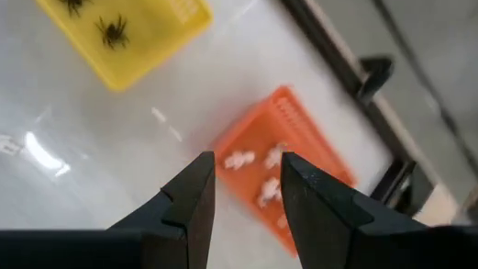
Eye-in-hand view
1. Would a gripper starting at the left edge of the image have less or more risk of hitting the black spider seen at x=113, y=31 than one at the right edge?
More.
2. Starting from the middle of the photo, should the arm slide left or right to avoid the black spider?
Right.
